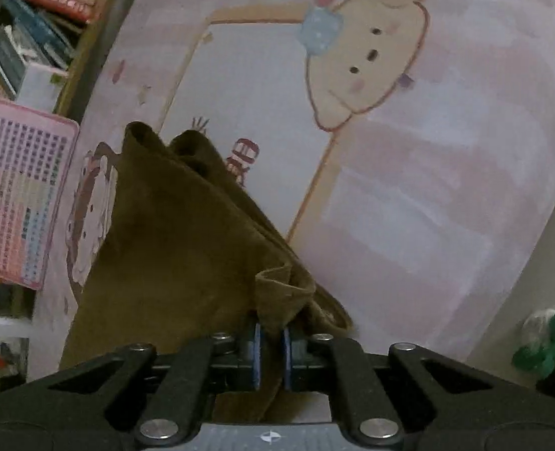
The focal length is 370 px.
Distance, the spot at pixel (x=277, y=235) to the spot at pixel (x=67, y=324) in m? approx. 0.406m
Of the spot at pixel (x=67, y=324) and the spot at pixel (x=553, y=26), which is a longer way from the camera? the spot at pixel (x=67, y=324)
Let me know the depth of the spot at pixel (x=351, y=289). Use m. approx. 0.161m
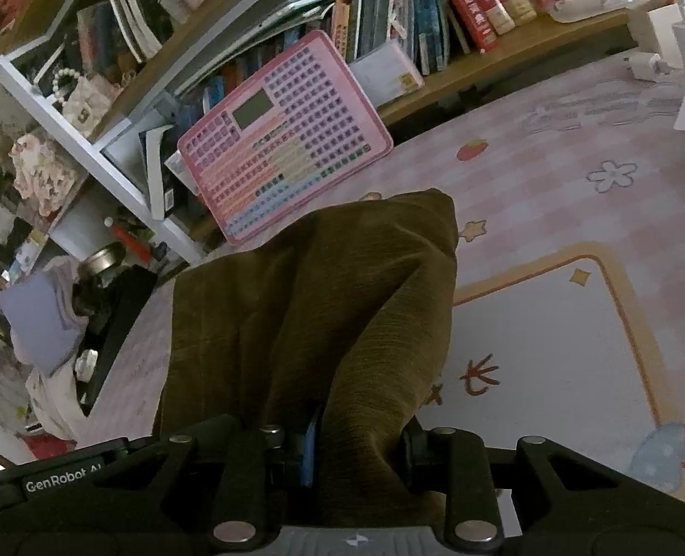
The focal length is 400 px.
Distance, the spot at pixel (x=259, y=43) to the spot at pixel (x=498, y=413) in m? approx. 0.594m
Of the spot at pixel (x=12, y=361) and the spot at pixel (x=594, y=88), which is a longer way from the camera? the spot at pixel (x=12, y=361)
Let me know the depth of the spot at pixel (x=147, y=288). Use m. approx. 0.876m
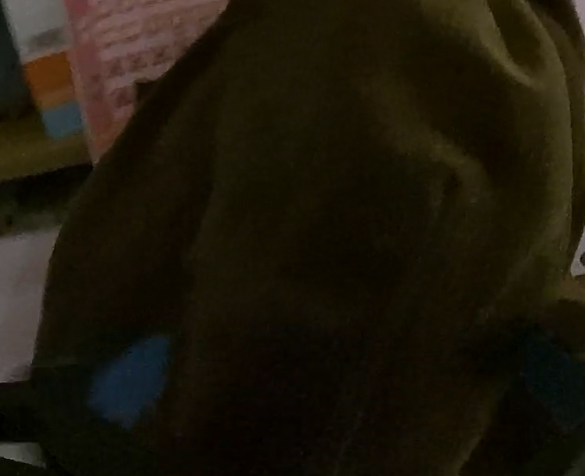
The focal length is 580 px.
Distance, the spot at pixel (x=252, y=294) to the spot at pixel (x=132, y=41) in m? approx. 0.178m
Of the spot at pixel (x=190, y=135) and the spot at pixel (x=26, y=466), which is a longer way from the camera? the spot at pixel (x=190, y=135)
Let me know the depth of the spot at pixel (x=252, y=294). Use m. approx. 0.162m
